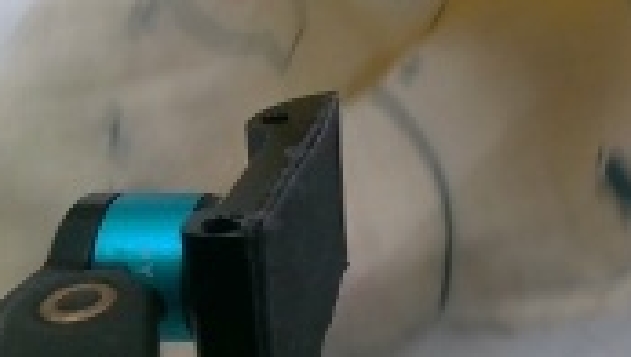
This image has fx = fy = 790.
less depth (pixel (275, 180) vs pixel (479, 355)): pixel (275, 180)
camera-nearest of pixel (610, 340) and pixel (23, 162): pixel (23, 162)
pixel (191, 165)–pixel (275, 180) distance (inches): 2.5
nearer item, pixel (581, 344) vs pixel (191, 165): pixel (191, 165)
